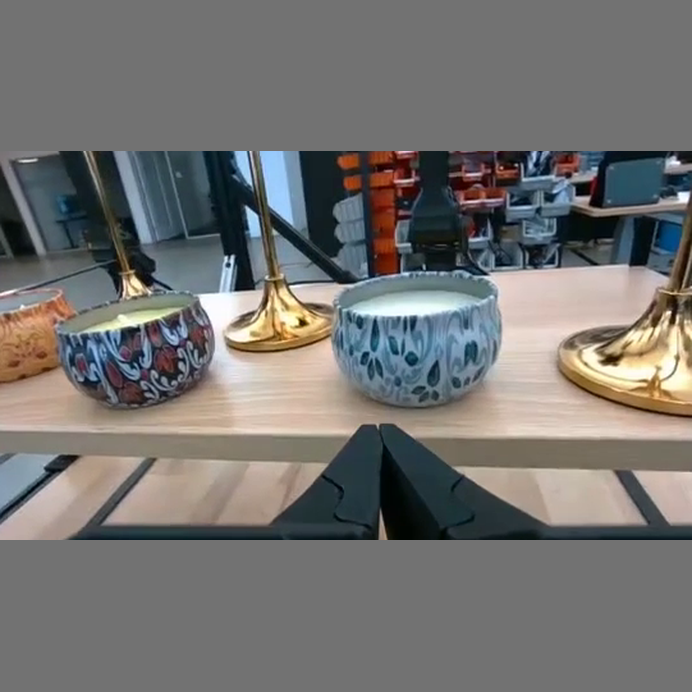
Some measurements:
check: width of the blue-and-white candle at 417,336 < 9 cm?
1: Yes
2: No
1
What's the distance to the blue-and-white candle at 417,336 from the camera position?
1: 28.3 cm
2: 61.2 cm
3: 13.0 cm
3
